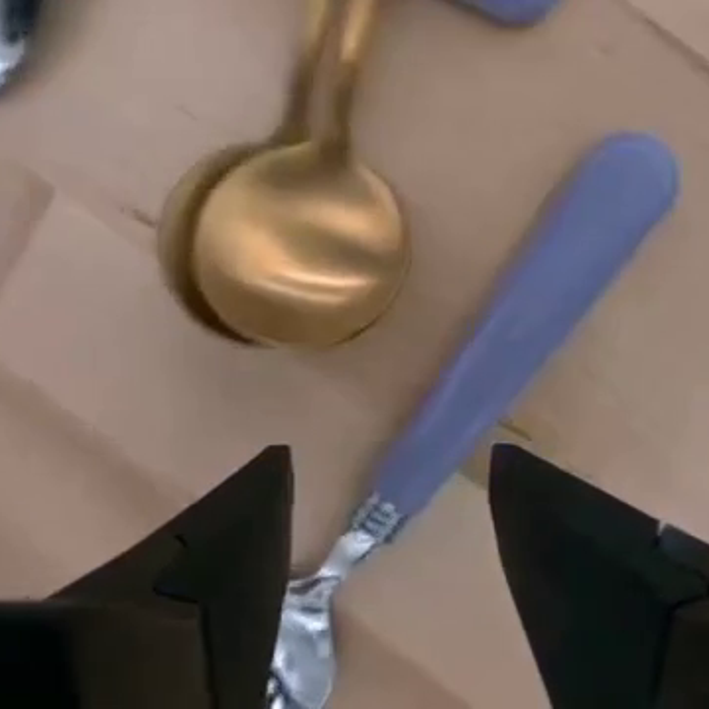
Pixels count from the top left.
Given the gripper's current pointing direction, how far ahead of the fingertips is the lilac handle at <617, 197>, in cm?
2.7
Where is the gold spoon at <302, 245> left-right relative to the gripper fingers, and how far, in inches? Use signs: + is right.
-0.7
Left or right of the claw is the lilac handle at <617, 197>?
right
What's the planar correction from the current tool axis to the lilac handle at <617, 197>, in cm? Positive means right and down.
(4.1, -4.2)
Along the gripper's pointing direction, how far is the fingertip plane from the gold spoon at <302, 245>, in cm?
1.4
